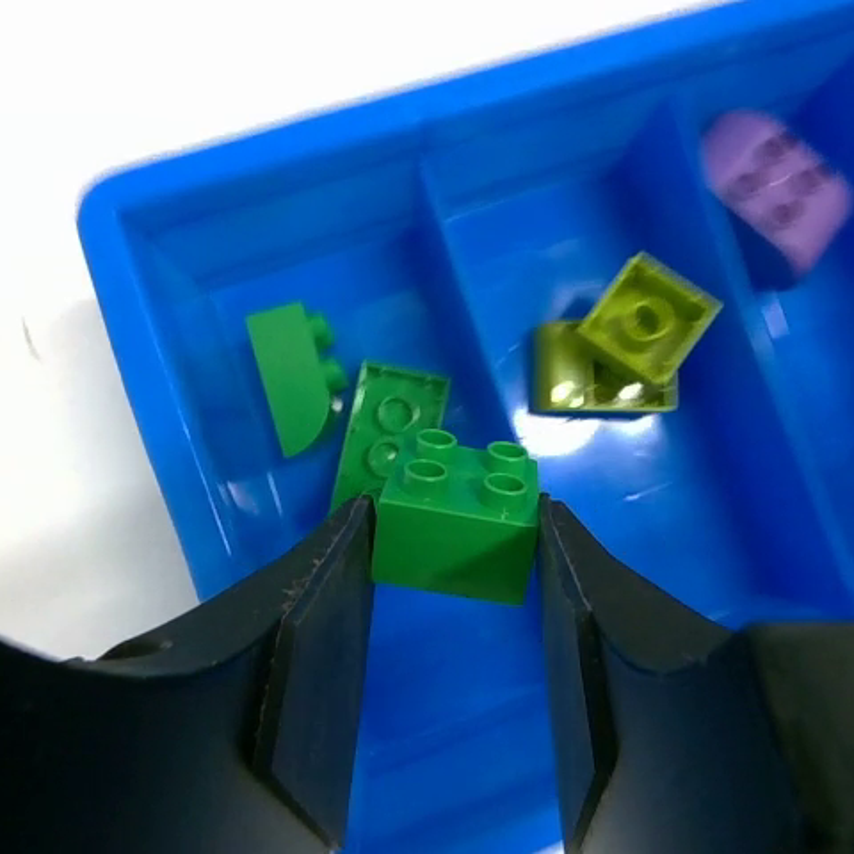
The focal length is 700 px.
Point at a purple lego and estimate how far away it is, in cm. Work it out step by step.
Pixel: (774, 182)
Endpoints: (716, 123), (832, 238)
Size in pixels = √((832 - 716)² + (238 - 123)²) = 163 px
Physical size ≈ 5.7 cm
Depth = focal length × physical size / size in pixels = 700 × 5.7 / 163 = 24.5 cm
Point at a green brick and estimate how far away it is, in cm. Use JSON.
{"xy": [458, 507], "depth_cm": 13.5}
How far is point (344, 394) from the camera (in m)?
0.25
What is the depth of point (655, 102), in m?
0.22
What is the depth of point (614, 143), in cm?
24.5
